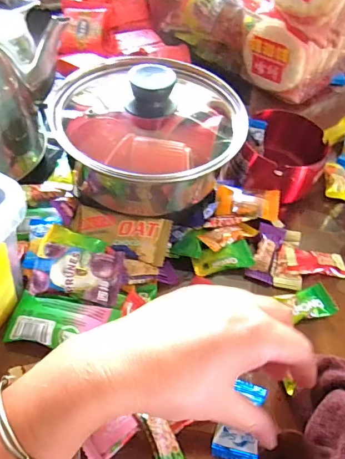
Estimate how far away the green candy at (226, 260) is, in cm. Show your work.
Endpoints: (192, 267), (252, 252)
Real size ≈ 5.4 cm
Size in pixels = √((252 − 192)² + (267 − 252)²) = 62 px
Focal length ≈ 390 px
Distance from the camera = focal length × real size / size in pixels = 390 × 5.4 / 62 = 34.0 cm
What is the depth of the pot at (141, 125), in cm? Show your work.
Endpoints: (48, 121), (248, 121)
Real size ≈ 17.2 cm
Size in pixels = 248 − 48 = 200 px
Distance from the camera = focal length × real size / size in pixels = 390 × 17.2 / 200 = 33.5 cm
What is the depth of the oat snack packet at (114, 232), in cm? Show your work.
Endpoints: (75, 214), (168, 245)
Real size ≈ 8.5 cm
Size in pixels = √((168 − 75)² + (245 − 214)²) = 98 px
Distance from the camera = focal length × real size / size in pixels = 390 × 8.5 / 98 = 33.8 cm
